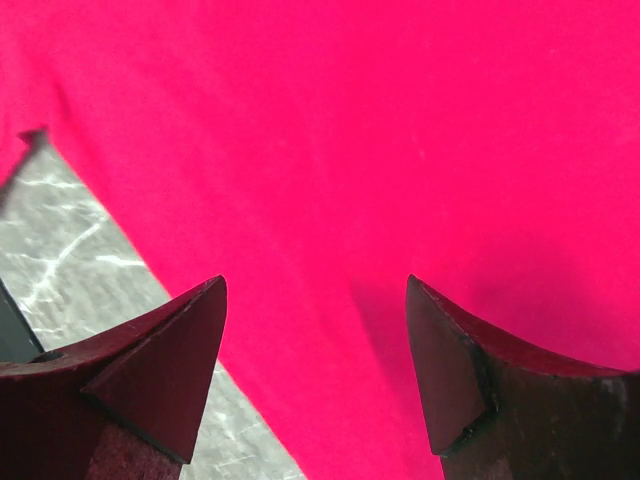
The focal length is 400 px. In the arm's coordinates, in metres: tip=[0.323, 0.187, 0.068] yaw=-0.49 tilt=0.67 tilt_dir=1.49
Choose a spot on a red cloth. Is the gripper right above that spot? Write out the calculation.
Red cloth: at (314, 152)
Going straight down, the gripper lands at: (350, 248)
Error right in the picture ≈ -0.018 m
Error up in the picture ≈ 0.046 m
Picture right, in the arm's axes = (cos(yaw), sin(yaw)) = (cos(-0.49), sin(-0.49)) = (0.882, -0.471)
Picture up, in the arm's axes = (-sin(yaw), cos(yaw)) = (0.471, 0.882)
Move = error right × picture right + error up × picture up = -0.018 × (0.882, -0.471) + 0.046 × (0.471, 0.882) = (0.006, 0.049) m
Target = tip + move = (0.323, 0.187) + (0.006, 0.049) = (0.329, 0.236) m
Length of the move = √(0.006² + 0.049²) = 0.049 m
Lined up (within 0.02 m)? 0.049 ≥ 0.02, so no
